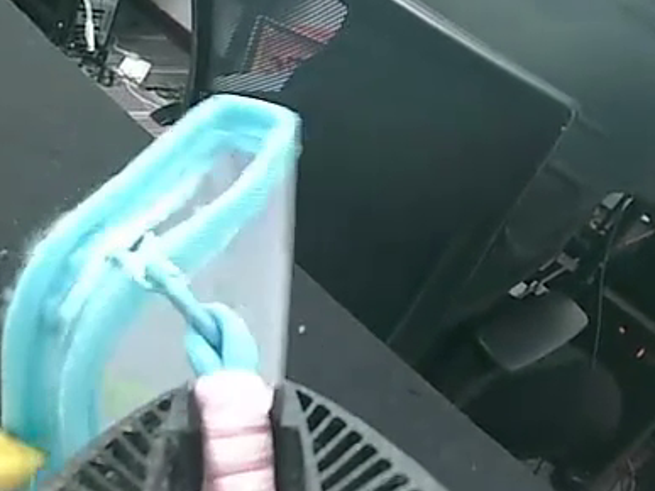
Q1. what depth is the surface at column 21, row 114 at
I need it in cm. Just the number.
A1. 53.2

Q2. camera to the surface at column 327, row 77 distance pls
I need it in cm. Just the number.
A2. 73.3

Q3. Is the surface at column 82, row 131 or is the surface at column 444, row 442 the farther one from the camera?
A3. surface at column 82, row 131

